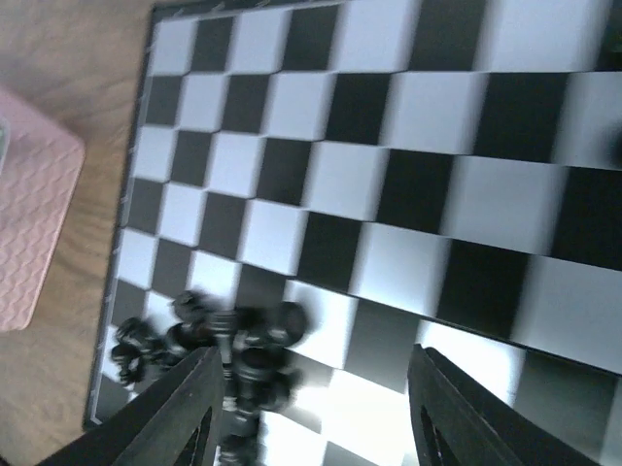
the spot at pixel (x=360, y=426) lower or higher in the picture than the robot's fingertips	lower
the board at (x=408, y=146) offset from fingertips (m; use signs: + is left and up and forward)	[-0.038, 0.038, 0.082]
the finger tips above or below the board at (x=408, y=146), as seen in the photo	below
